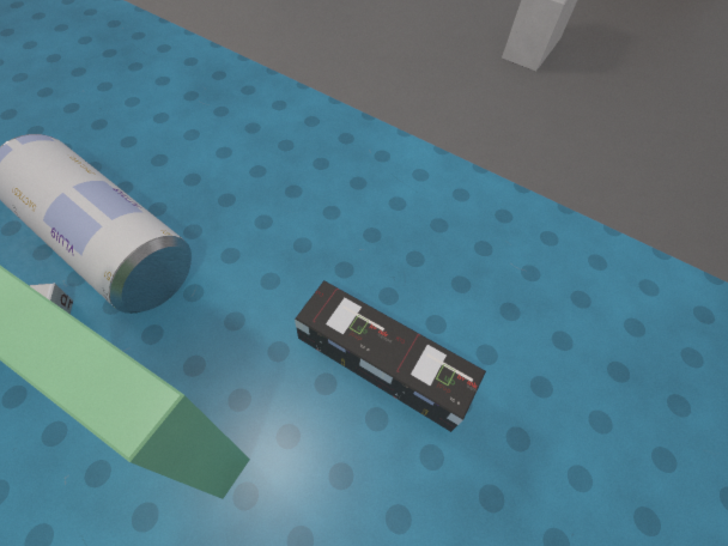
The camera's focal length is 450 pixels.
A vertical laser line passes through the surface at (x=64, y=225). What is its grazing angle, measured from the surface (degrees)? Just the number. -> 56
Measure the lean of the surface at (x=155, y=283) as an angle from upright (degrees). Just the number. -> 0
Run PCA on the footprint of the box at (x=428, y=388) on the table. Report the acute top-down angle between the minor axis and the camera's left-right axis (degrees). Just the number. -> 64
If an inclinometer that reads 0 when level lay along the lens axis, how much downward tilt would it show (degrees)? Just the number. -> 59
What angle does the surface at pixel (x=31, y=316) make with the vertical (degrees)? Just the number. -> 90
